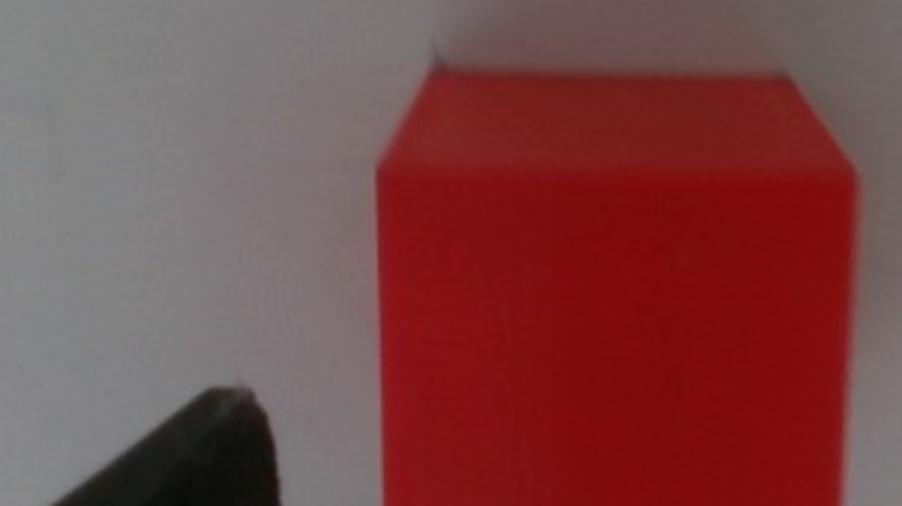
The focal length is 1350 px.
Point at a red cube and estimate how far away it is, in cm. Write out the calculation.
Position in the image: (615, 339)
Edge pixels: (382, 339), (849, 339)
Size in pixels = 849 - 382 = 467 px
Real size ≈ 5.2 cm
Distance from the camera = focal length * real size / size in pixels = 1350 * 5.2 / 467 = 15.0 cm
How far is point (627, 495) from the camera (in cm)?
15.0
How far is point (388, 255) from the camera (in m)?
0.143
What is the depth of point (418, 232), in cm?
14.3
